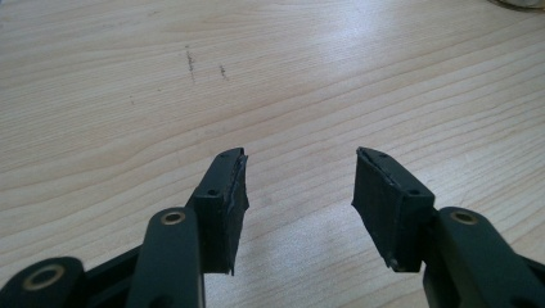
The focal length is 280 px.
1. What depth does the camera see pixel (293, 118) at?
Approx. 17.2 centimetres
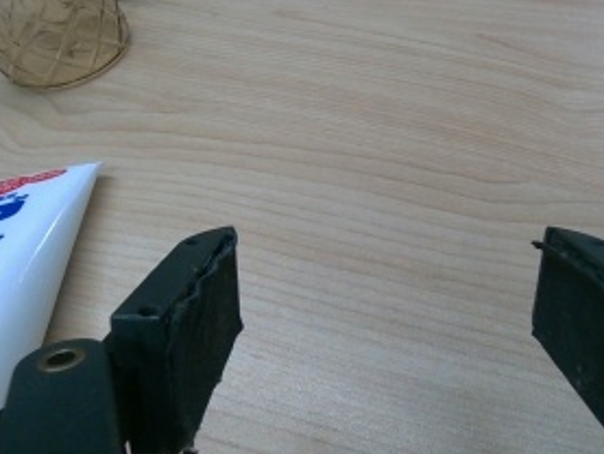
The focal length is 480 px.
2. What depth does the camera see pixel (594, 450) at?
Approx. 12.4 centimetres
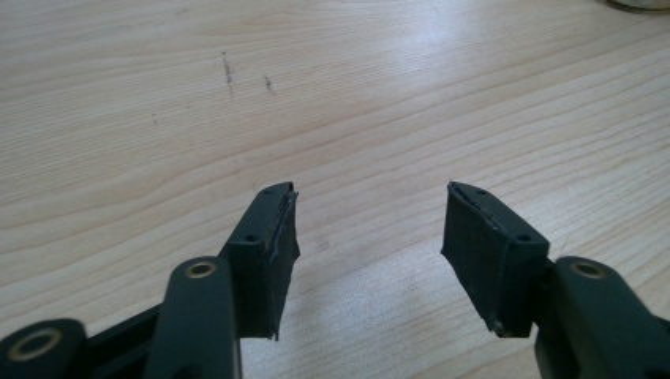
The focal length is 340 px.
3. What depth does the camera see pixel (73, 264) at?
Approx. 14.3 centimetres
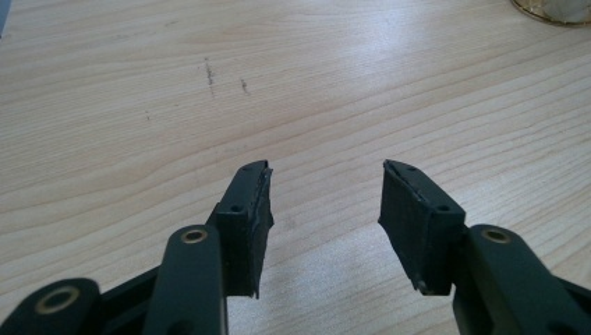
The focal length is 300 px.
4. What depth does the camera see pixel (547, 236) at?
Approx. 13.9 centimetres
